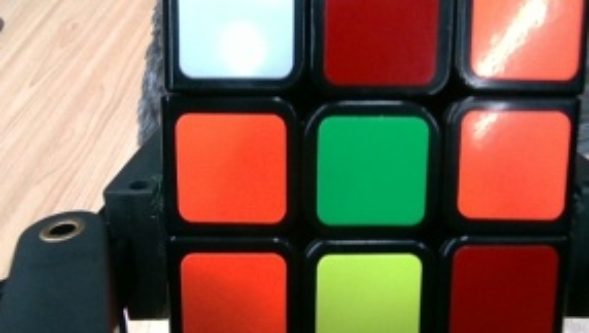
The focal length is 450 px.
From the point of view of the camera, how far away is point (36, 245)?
0.070 metres

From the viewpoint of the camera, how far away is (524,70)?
2.59 inches

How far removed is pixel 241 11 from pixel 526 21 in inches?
1.67

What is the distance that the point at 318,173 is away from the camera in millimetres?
70

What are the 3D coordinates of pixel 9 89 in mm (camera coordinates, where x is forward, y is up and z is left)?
(328, 56, 205)

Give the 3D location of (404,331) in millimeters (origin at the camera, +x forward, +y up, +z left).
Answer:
(74, -27, -18)

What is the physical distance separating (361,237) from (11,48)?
383mm

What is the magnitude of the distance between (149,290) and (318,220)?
0.112 feet

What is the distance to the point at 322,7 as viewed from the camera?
65 millimetres

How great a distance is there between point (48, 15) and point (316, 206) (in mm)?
387

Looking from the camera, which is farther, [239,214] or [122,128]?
[122,128]

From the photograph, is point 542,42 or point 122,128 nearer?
point 542,42

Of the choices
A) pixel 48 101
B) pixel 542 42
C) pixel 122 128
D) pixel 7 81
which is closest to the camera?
pixel 542 42

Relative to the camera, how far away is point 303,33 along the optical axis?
66 millimetres

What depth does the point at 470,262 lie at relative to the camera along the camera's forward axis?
0.071m

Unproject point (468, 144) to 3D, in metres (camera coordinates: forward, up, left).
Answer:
(0.068, 0.003, -0.027)

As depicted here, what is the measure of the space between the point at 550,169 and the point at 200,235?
2.22 inches

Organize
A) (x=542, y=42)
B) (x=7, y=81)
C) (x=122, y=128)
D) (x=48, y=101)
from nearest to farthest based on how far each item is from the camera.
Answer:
(x=542, y=42), (x=122, y=128), (x=48, y=101), (x=7, y=81)

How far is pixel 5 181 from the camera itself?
0.275 m

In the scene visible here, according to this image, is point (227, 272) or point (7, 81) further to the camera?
point (7, 81)

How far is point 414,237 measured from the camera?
2.83 inches

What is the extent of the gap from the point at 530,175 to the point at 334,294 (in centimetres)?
3.6

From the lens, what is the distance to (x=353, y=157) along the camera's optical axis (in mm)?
69
